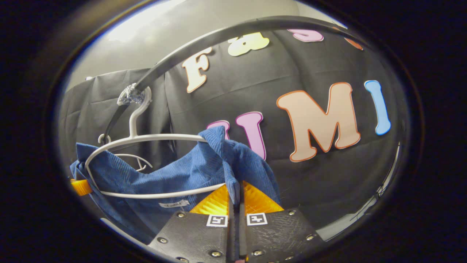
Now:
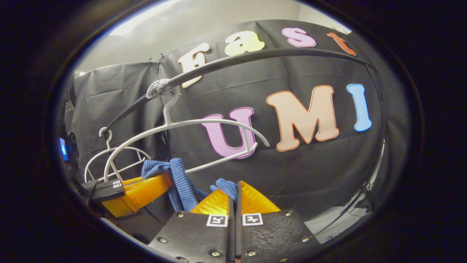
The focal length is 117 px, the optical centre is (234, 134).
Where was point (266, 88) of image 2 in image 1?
[276, 88]
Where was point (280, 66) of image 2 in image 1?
[288, 63]
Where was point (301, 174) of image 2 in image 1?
[317, 187]
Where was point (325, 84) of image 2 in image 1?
[342, 81]
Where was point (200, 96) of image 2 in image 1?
[204, 101]
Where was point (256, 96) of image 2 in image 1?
[265, 98]
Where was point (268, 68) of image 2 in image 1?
[276, 66]
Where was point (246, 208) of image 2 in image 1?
on the gripper
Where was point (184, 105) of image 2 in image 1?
[191, 111]
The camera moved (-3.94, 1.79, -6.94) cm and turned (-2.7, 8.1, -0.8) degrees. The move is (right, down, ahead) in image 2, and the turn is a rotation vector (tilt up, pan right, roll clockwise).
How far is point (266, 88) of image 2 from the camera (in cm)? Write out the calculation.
Match in image 1: (276, 88)
Lens distortion: too large to triangulate
Depth ≈ 50.1 cm
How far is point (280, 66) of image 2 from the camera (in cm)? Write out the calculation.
Match in image 1: (288, 63)
Lens distortion: too large to triangulate
Depth ≈ 46.0 cm
